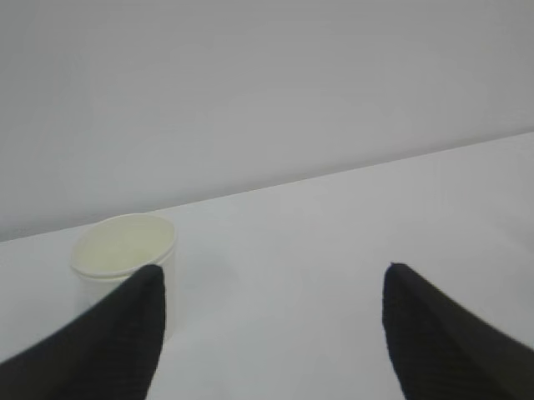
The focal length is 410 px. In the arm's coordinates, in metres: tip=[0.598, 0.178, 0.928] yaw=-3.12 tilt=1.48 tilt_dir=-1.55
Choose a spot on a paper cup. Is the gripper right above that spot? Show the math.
Paper cup: at (123, 248)
Where the gripper would land: below the image
Error right in the image: about -0.110 m
Error up in the image: about 0.161 m
Image right, in the arm's axes = (cos(yaw), sin(yaw)) = (cos(-3.12), sin(-3.12)) = (-1.000, -0.022)
Image up, in the arm's axes = (-sin(yaw), cos(yaw)) = (0.022, -1.000)
Move = error right * image right + error up * image up = -0.110 * (-1.000, -0.022) + 0.161 * (0.022, -1.000) = (0.114, -0.159) m
Target = tip + move = (0.598, 0.178) + (0.114, -0.159) = (0.712, 0.019) m
Distance to move = sqrt(0.114^2 + (-0.159)^2) = 0.196 m
Lined up (within 0.02 m)? 0.196 >= 0.02, so no
